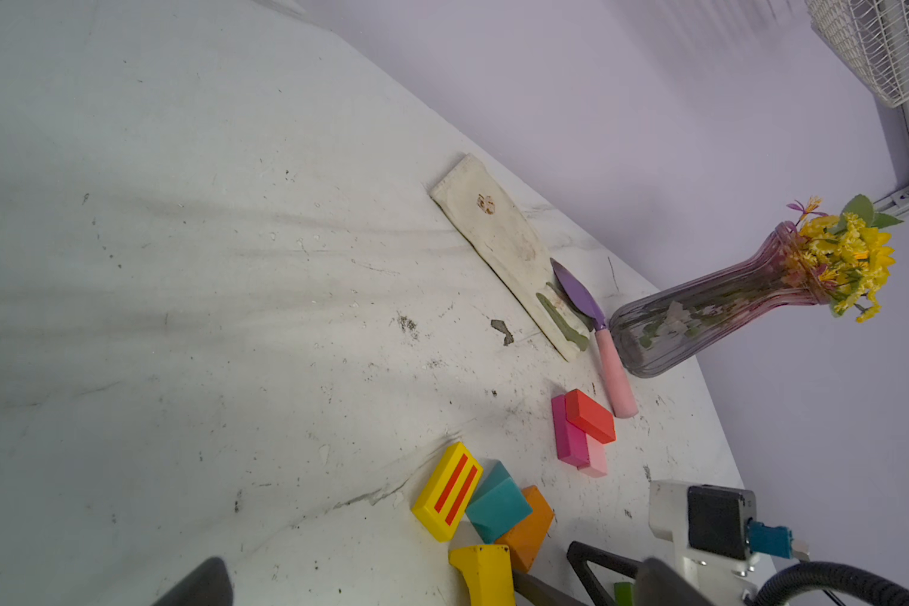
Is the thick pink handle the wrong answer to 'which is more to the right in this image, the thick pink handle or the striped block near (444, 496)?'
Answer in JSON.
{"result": "no"}
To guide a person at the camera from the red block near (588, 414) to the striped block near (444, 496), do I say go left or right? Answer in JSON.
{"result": "left"}
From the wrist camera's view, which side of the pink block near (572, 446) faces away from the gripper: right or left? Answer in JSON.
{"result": "right"}
